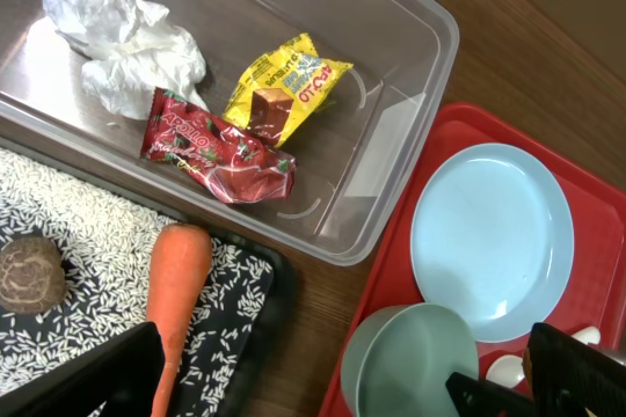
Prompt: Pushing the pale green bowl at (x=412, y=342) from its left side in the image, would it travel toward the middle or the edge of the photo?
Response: The edge.

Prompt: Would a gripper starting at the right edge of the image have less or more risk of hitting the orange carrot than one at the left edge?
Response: Less.

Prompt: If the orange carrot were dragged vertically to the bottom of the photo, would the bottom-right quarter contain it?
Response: No.

